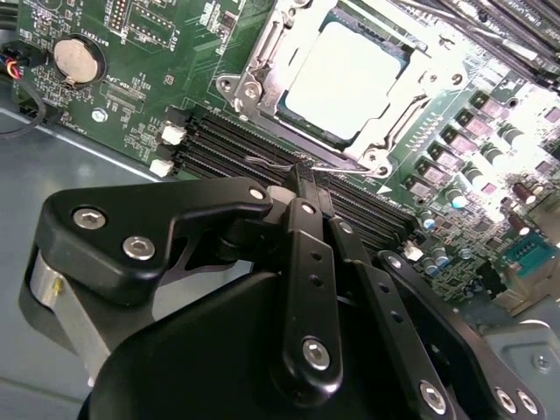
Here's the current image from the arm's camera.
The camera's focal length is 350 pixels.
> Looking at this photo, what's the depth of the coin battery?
0.159 meters
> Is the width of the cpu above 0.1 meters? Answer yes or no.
no
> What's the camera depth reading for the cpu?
0.156 meters
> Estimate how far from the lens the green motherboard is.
0.158 meters
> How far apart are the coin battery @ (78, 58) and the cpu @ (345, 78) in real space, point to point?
0.123 meters
